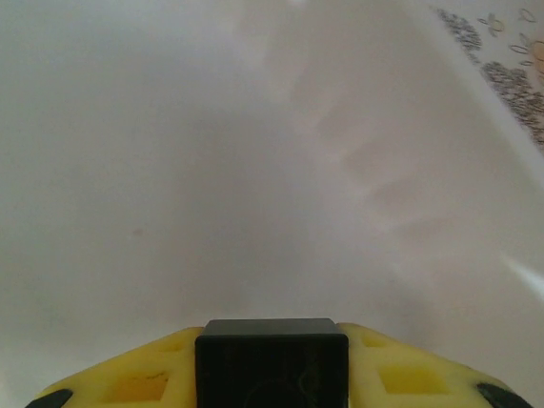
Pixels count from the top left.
the depth at the spot at pixel <460, 392> (cm)?
6.0
Say which is nearer to the lens: the spot at pixel <301, 54> or the spot at pixel <294, 406>.
spot at pixel <294, 406>
Which of the spot at pixel <165, 397> and the spot at pixel <191, 333> is at the front, depth-wise?
spot at pixel <165, 397>
The black square lego at <272, 377> — depth (cm)?
7.6
